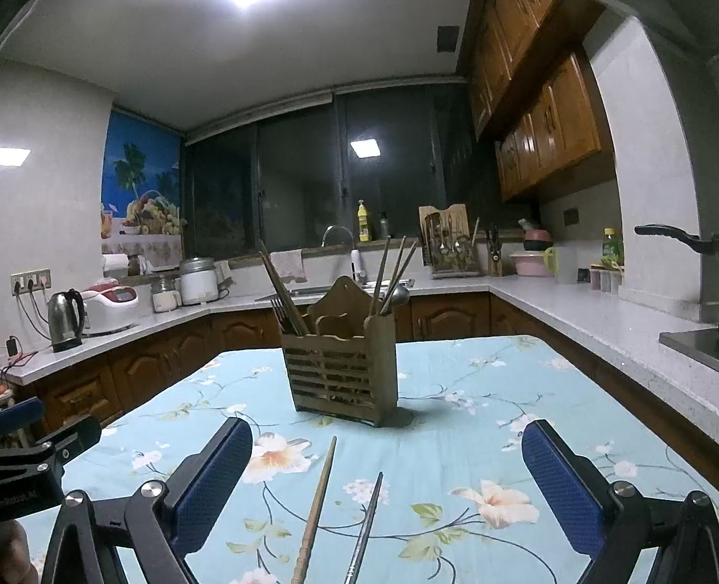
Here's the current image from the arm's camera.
1. Can you tell if the fork located at 279,305 is more than 20 cm away from the camera? Yes or no?
yes
2. As seen in the photo, which lies farther from the camera: the thin metal chopstick located at 360,544 or the wooden utensil holder located at 344,371?
wooden utensil holder
3. How far away from the viewer does the wooden chopstick located at 310,529 sit? Answer in cm. Just the number.
21.1
4. how far the wooden utensil holder located at 344,371 from the fork located at 279,305
Answer in cm. Just the number.
13.0
